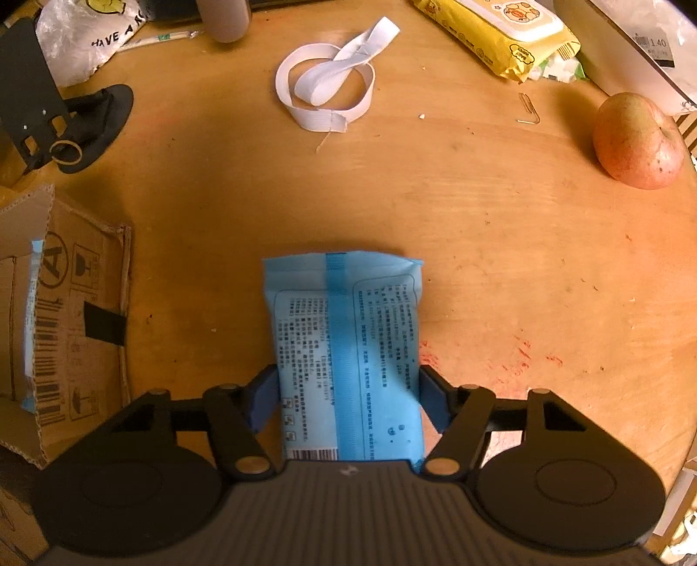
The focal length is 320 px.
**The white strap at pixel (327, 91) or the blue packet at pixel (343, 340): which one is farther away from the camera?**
the white strap

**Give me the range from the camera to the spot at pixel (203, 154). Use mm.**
178 mm

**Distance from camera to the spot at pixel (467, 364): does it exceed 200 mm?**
no

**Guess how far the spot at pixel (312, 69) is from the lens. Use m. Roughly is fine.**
0.16 m

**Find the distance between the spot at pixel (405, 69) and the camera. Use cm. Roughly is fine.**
19 cm

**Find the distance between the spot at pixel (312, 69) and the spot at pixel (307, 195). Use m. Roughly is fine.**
0.08 m

